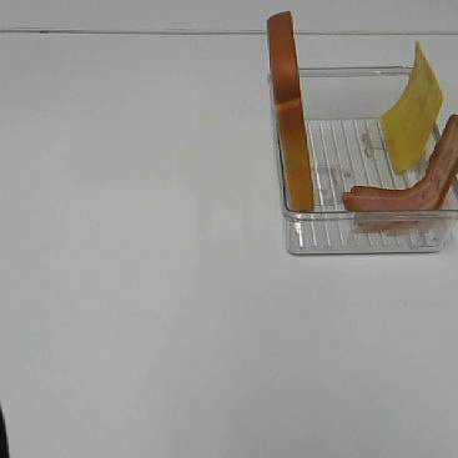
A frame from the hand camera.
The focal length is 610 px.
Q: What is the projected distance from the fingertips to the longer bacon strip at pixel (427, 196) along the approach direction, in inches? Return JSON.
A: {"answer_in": 14.9}
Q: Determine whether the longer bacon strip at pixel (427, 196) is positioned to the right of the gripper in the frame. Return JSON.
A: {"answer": true}
